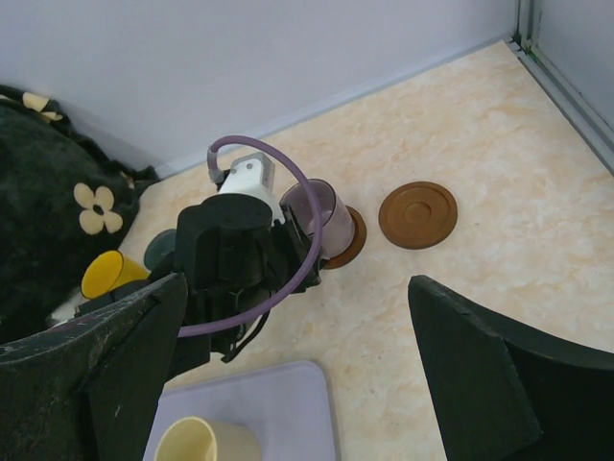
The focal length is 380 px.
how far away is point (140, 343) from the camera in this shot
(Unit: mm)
It's about 109 millimeters away.
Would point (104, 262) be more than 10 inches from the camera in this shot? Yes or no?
Yes
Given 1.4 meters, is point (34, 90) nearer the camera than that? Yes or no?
Yes
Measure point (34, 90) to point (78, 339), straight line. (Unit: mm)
I get 804 millimeters.
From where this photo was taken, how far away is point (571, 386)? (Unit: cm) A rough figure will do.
Looks like 6 centimeters.
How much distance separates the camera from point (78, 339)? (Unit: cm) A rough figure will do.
8 centimeters from the camera.
